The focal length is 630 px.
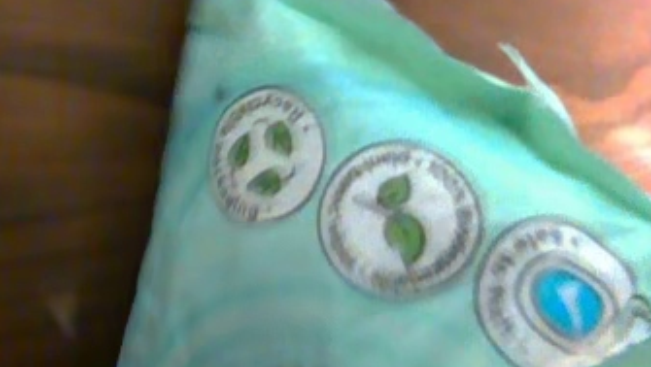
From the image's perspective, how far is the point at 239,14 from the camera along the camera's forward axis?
80mm

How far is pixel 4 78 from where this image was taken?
67 mm

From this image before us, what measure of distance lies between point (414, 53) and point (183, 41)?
0.031 m

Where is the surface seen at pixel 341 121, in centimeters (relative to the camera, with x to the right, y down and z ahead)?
(0.1, -0.7, 7.3)

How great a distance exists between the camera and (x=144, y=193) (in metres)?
0.088

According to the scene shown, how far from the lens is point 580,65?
19.0 centimetres

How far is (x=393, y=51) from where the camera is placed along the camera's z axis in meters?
0.086

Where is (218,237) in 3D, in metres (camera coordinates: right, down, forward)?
(-0.013, 0.007, 0.075)

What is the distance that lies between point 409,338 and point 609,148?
189mm

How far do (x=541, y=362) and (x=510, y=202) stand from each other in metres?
0.016

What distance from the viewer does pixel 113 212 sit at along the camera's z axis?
85mm

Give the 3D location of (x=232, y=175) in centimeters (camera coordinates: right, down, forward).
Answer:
(-1.1, -0.1, 7.5)

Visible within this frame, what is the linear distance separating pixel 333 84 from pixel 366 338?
0.030 meters

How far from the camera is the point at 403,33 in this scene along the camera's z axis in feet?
0.289

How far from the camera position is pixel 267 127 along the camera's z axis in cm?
7.5

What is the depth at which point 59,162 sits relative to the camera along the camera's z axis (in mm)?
76

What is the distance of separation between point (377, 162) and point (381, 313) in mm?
16

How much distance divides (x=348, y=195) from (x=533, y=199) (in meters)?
0.019
